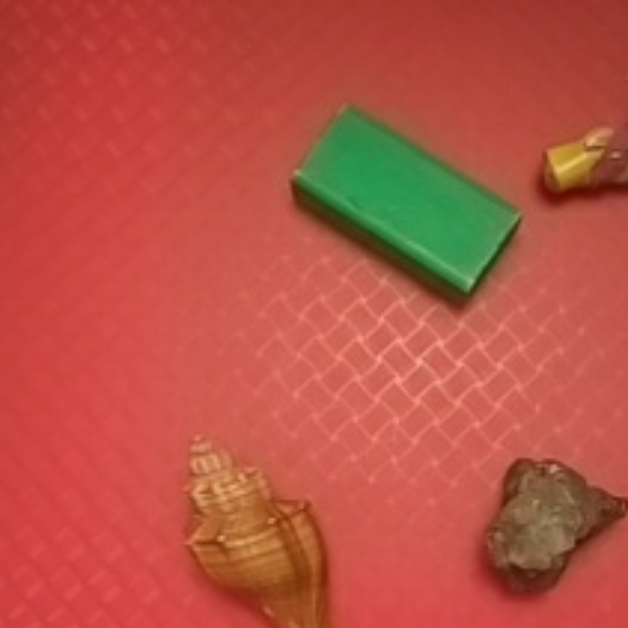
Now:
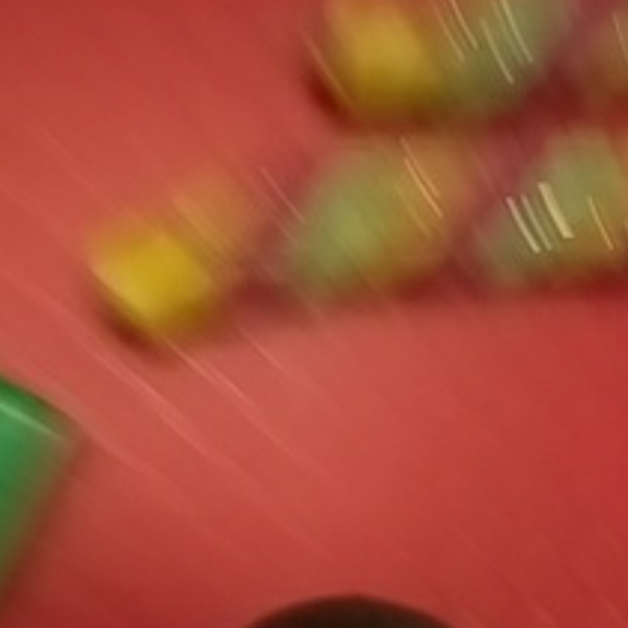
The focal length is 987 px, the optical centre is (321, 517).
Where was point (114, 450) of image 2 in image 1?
[539, 238]
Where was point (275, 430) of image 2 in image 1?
[612, 238]
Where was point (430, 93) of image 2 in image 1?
out of view
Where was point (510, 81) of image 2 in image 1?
out of view
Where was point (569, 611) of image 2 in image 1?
out of view
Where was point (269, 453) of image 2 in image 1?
[608, 248]
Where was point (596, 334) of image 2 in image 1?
out of view
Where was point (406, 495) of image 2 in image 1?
out of view
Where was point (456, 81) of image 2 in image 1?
out of view
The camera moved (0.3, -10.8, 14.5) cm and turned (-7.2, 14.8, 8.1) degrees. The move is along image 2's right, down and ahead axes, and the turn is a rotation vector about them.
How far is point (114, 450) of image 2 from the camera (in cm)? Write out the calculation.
Same point in image 1: (539, 238)
Lens distortion: small
With the camera's turn undone = (539, 238) rotated by (7.2, -14.8, -8.1) degrees = (234, 94)
Shift in y = 94 − 450 = -356 px
Pixels from centre = 94 − 517 = -423 px
Depth = (focal length × move down − pixels from centre × move ahead) / shift = (987 × (-10.8) − (-423) × 14.5) / (-356) = (-10659.6 − (-6133.5)) / (-356) = -4526.1 / (-356) = 12.7 cm
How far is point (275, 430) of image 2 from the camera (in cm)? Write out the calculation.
Same point in image 1: (612, 238)
Lens distortion: small
With the camera's turn undone = (612, 238) rotated by (7.2, -14.8, -8.1) degrees = (306, 90)
Shift in y = 90 − 430 = -340 px
Pixels from centre = 90 − 517 = -427 px
Depth = (focal length × move down − pixels from centre × move ahead) / shift = (987 × (-10.8) − (-427) × 14.5) / (-340) = (-10659.6 − (-6191.5)) / (-340) = -4468.1 / (-340) = 13.1 cm
